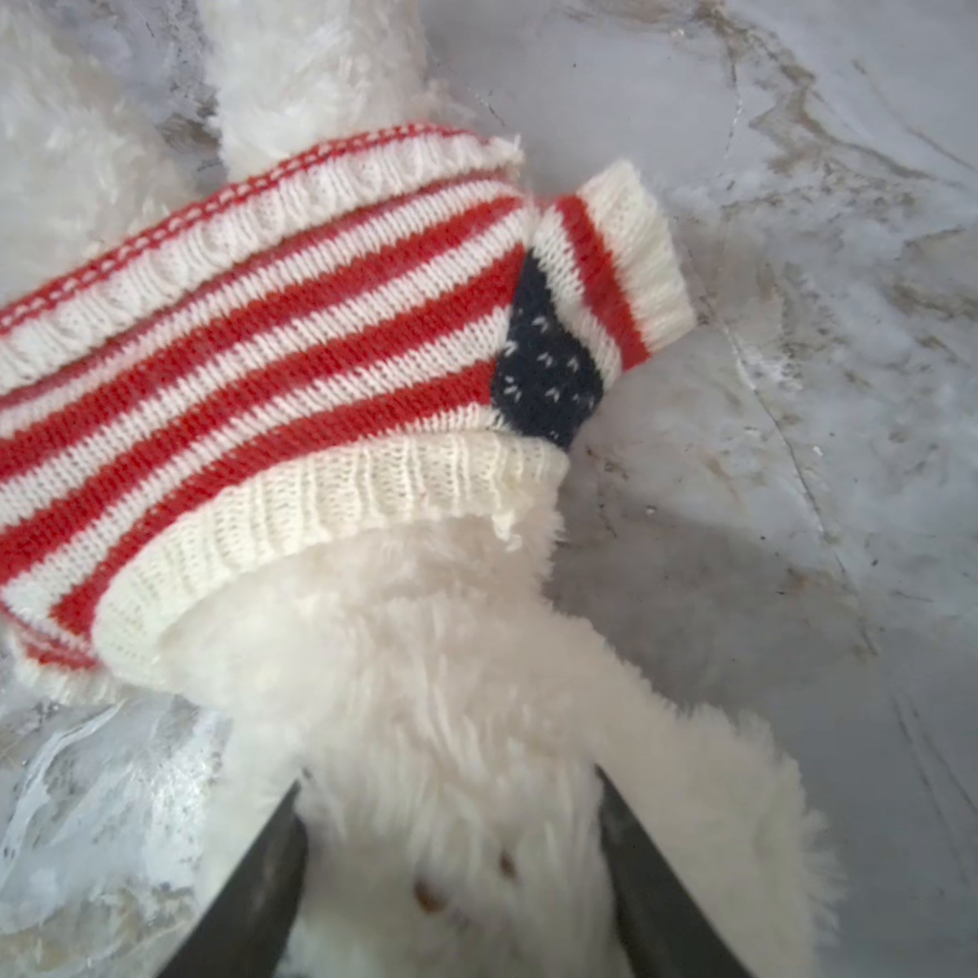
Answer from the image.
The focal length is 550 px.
Query: the sleeve at (602, 303) how wide
Use cm. Tell me briefly.
Result: Looks like 4.1cm.
Query: Give an estimate of the overall length of the sleeve at (602, 303). Use cm. Answer in a sentence.
Result: I make the sleeve at (602, 303) about 5.9cm.
Query: How much distance separates the camera from the sleeve at (602, 303)? Use cm. Answer in a sentence.
Result: That's 13.4cm.
Query: Where along the depth axis is the red-and-white striped sweater, counting from the camera? Use cm. Answer in a sentence.
Result: That's 12.3cm.
